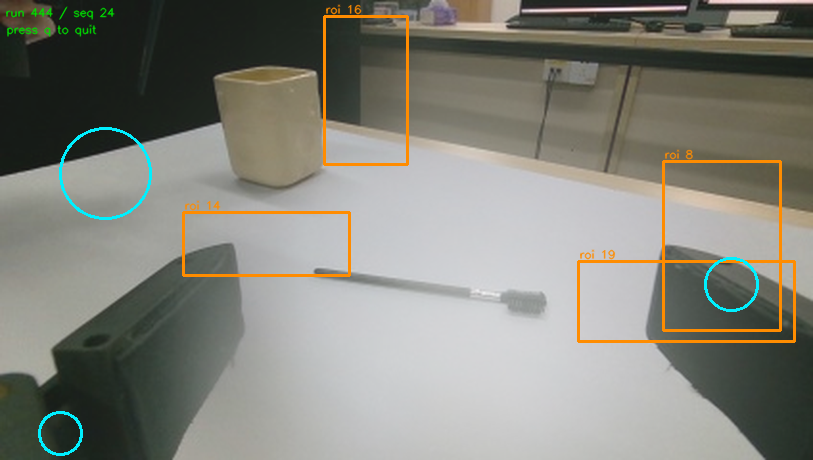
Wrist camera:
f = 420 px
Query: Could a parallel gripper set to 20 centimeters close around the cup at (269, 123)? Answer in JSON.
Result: {"result": true}
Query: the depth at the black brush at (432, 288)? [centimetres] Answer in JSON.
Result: {"result_cm": 28.8}
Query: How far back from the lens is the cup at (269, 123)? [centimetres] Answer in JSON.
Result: {"result_cm": 40.1}
